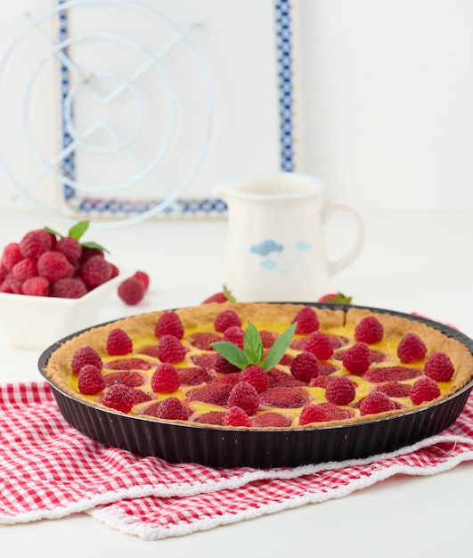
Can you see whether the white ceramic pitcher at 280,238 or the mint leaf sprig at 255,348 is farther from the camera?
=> The white ceramic pitcher.
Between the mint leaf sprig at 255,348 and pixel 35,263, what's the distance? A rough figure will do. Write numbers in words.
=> Twenty-two centimetres.
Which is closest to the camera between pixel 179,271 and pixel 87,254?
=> Pixel 87,254.
